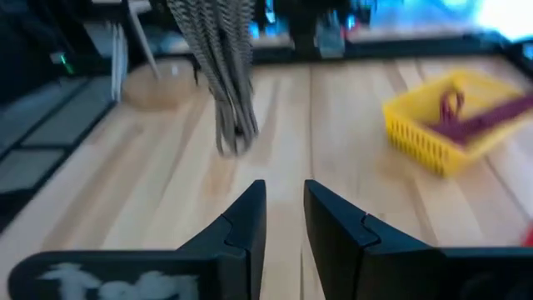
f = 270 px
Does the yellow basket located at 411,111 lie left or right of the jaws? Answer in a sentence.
Pretty sure it's right.

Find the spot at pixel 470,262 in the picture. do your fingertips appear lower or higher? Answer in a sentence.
The fingertips are higher in the picture.

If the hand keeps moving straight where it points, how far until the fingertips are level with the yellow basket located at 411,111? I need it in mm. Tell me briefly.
Something like 261 mm.

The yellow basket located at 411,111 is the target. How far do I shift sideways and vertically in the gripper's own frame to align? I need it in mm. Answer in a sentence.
It's 186 mm right and 24 mm down.

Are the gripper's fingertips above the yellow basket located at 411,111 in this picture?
No.

